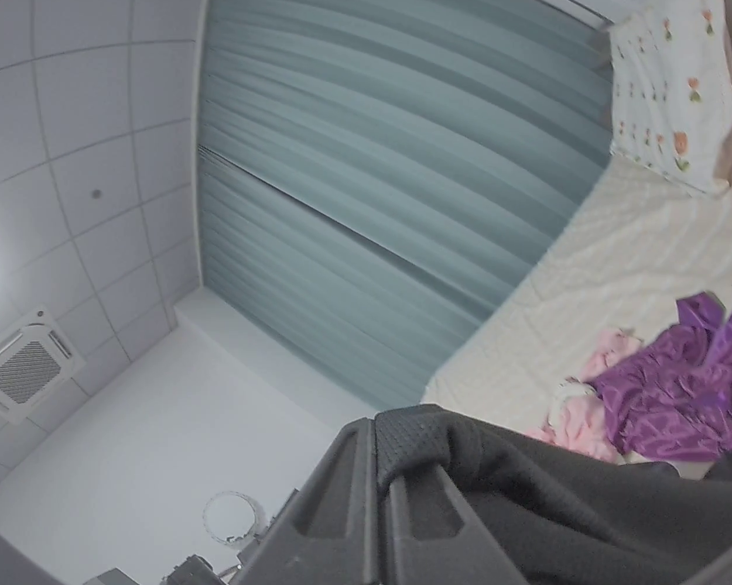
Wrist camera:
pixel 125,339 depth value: 2.6 m
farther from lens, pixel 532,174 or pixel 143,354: pixel 143,354
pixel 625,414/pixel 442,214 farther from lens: pixel 442,214
